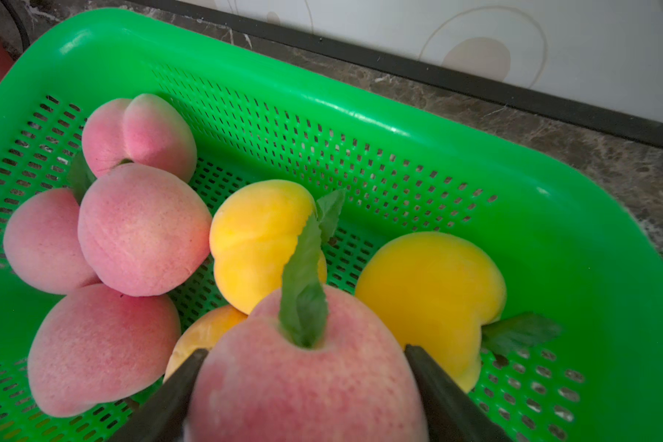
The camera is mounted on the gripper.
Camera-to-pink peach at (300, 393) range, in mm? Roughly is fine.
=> 59
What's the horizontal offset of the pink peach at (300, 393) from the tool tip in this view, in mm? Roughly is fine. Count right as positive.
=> -2
